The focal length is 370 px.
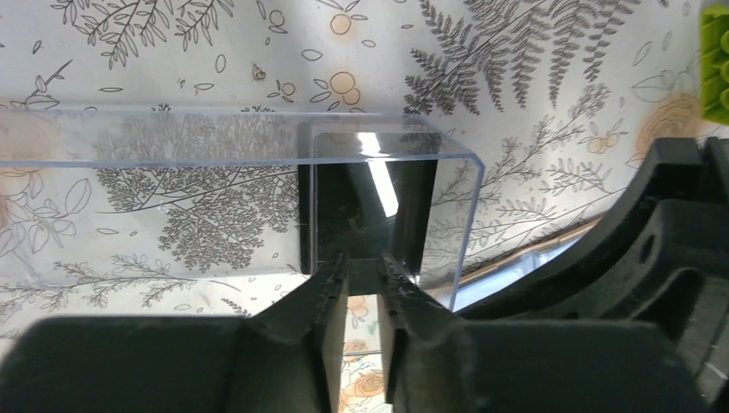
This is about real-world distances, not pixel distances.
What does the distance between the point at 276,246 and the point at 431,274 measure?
0.097 metres

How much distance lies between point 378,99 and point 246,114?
6.1 centimetres

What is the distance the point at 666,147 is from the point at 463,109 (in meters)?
0.095

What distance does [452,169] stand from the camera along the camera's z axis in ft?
0.647

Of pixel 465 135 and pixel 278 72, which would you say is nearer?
pixel 278 72

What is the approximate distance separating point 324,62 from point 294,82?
1.6 centimetres

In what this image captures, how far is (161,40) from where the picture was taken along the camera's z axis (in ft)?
0.481

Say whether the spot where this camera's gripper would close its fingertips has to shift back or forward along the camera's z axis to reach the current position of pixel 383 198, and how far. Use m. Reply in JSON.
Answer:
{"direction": "forward", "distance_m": 0.025}

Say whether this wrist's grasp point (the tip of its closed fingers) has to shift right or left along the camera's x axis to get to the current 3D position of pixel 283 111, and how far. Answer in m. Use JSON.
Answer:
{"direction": "left", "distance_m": 0.036}

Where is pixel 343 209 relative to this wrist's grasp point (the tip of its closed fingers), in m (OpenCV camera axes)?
(-0.008, -0.019, 0.023)

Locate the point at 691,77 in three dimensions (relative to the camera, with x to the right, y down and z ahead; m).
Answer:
(0.178, -0.073, 0.200)

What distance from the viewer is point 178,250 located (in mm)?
191

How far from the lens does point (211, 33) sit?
14.9 centimetres

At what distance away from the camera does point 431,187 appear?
0.602 ft

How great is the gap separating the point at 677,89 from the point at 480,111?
0.117m

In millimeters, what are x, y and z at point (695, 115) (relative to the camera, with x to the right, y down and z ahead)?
(192, -55, 213)

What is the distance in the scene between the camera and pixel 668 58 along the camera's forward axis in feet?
0.632

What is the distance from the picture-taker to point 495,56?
0.175m

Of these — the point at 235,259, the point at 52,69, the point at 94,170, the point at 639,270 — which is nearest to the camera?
the point at 639,270

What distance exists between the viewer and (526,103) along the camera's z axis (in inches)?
7.45

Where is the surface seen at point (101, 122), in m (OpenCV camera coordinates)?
(-0.111, -0.037, 0.154)

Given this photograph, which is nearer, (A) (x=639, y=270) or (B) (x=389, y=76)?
(A) (x=639, y=270)

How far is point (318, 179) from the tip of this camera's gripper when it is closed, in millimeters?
40

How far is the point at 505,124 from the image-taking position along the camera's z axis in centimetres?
19.3

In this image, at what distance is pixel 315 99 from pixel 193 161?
2.34 inches

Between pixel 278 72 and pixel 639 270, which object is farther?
pixel 278 72

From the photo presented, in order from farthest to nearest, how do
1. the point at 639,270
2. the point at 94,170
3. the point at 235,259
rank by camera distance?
the point at 235,259, the point at 94,170, the point at 639,270
